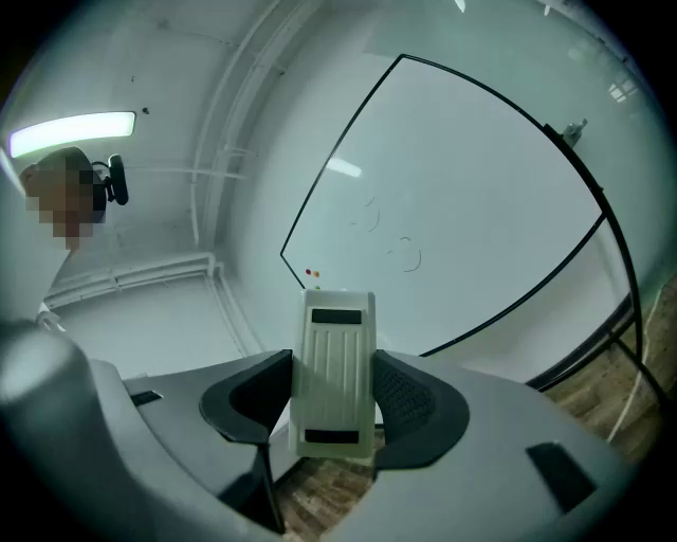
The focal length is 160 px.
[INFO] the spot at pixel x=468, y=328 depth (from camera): 44.9 centimeters
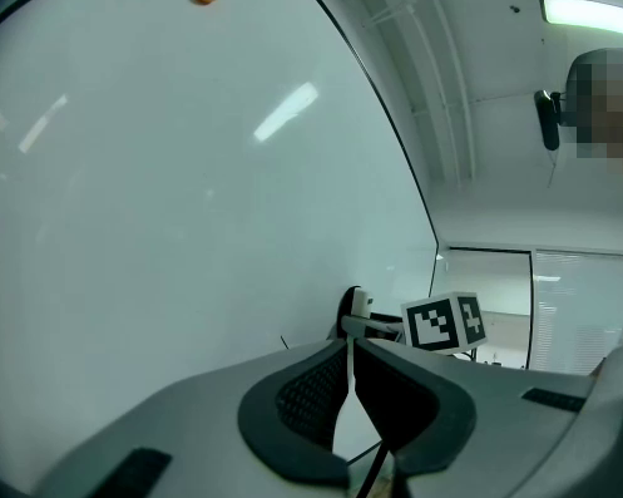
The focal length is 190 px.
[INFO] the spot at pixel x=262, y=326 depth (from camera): 21.5 centimeters
